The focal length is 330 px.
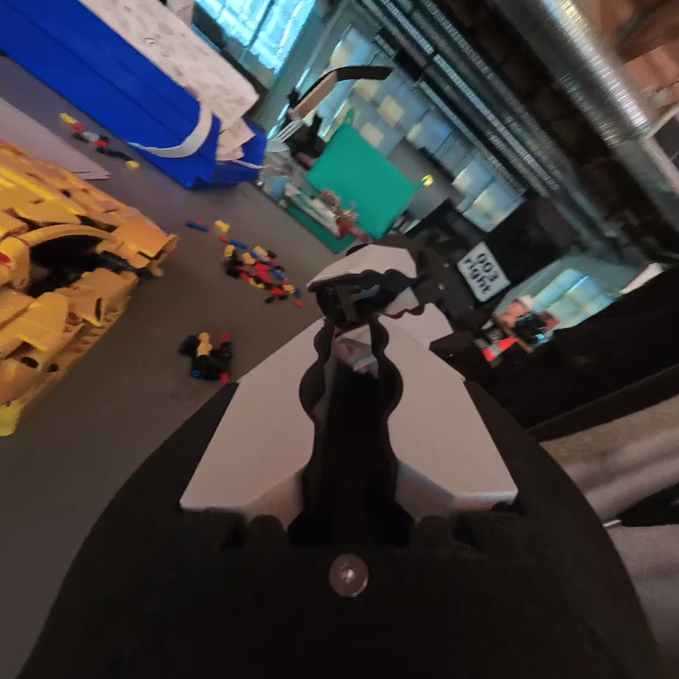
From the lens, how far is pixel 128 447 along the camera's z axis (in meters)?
0.165

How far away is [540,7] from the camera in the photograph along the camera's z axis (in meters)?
2.570

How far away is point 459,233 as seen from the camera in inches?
50.77

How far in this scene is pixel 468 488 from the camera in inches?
2.52

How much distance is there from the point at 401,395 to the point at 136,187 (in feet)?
1.346

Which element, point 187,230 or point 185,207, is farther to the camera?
point 185,207

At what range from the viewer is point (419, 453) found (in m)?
0.072

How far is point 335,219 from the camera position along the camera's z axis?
1059mm

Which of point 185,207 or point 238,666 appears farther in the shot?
point 185,207

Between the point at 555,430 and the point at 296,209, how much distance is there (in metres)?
0.759

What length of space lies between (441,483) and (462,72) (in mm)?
6547

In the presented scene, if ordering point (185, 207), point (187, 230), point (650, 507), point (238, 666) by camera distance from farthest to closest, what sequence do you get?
point (185, 207), point (187, 230), point (650, 507), point (238, 666)

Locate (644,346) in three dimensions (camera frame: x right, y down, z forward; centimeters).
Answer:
(27.1, 0.6, 27.3)

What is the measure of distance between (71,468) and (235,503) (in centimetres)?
12.6

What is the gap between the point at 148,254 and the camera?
0.213 meters

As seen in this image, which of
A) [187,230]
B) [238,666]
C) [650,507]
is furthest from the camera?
[187,230]

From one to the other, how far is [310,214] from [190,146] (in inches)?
19.33

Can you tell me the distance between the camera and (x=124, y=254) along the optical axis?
20.4 centimetres

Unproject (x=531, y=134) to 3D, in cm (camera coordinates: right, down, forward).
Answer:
(285.5, -302.2, 473.9)

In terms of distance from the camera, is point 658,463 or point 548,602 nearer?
point 548,602

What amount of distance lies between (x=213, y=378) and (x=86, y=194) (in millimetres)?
148

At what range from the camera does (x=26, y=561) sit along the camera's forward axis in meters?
0.117

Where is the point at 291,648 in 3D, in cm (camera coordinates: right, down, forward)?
(-0.6, 4.0, 4.2)
